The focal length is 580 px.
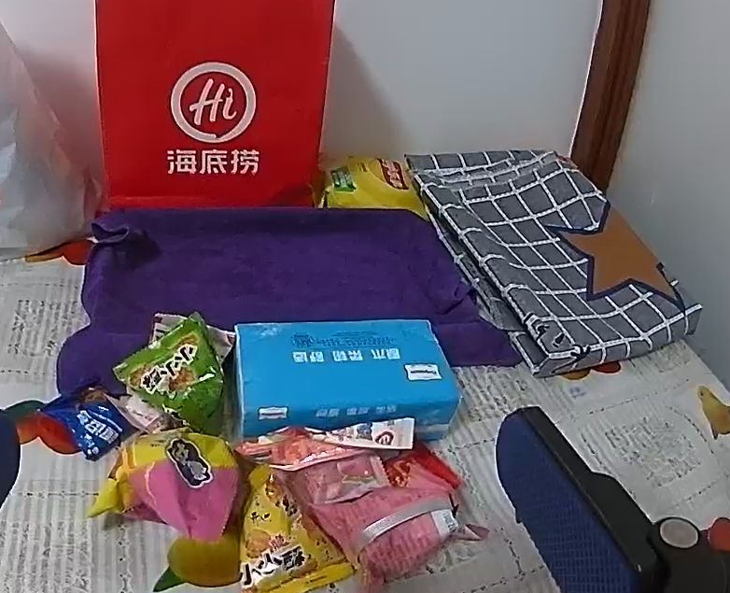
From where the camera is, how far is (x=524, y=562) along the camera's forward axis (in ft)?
1.16

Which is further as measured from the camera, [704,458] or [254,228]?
[254,228]

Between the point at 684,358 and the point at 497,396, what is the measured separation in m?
0.26

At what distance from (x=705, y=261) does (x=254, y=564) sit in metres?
0.68

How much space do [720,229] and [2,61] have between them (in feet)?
2.76

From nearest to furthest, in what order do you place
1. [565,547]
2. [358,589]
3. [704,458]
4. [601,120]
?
[565,547]
[358,589]
[704,458]
[601,120]

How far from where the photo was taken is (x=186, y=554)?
0.32 metres

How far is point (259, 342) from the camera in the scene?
1.329 feet

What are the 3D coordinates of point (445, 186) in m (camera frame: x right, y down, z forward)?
(0.102, -0.133, 0.695)

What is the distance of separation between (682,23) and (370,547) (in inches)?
29.44

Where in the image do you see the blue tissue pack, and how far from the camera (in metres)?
(346, 376), 0.394 metres

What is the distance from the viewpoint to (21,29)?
19.83 inches

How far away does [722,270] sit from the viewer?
654mm

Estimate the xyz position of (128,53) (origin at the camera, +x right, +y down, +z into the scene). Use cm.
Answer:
(-21.5, -22.6, 46.5)

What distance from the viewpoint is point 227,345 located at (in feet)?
1.37

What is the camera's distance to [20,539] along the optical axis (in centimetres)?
29.5

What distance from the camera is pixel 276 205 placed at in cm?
61.2

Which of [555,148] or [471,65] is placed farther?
[555,148]
